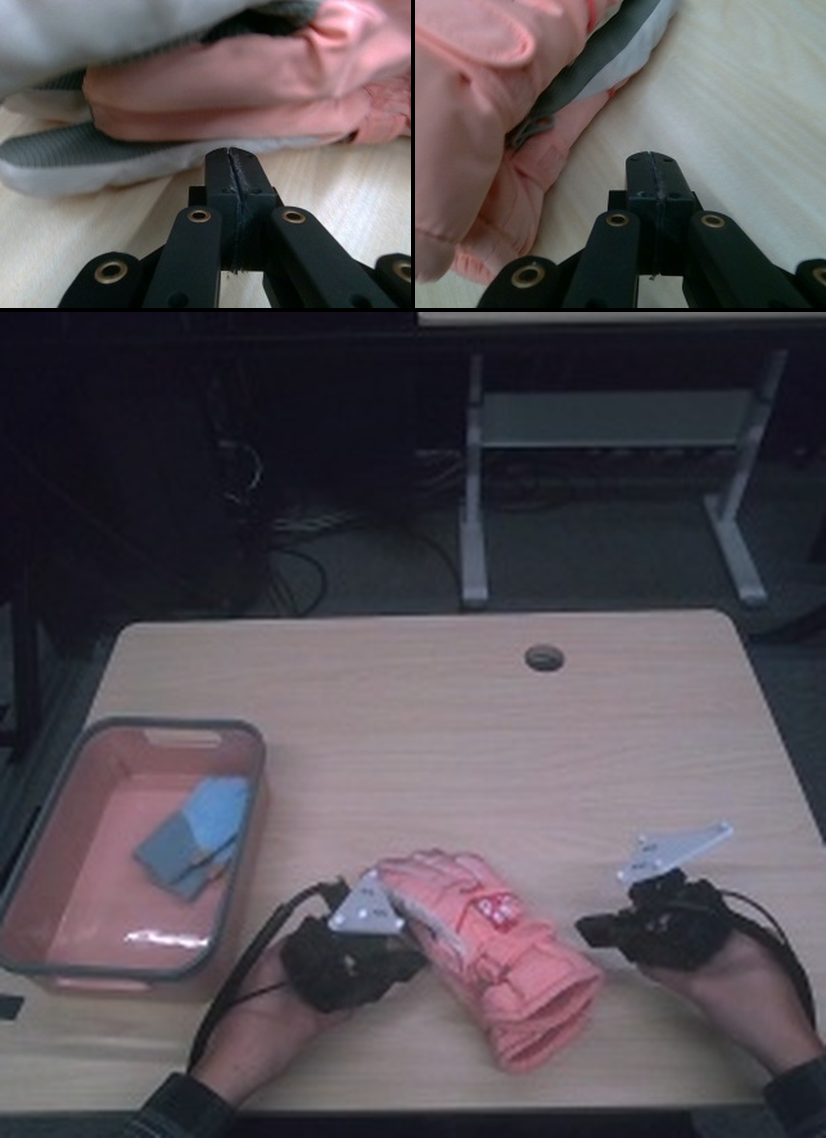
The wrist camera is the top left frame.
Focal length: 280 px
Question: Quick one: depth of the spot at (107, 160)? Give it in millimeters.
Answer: 102

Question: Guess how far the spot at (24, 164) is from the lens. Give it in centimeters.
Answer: 9.0

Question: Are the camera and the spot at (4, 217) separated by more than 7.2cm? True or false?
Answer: True.

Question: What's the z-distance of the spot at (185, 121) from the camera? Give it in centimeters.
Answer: 10.4

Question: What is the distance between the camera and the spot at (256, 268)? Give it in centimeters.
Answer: 7.9

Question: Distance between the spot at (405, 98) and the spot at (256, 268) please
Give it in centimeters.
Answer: 10.4

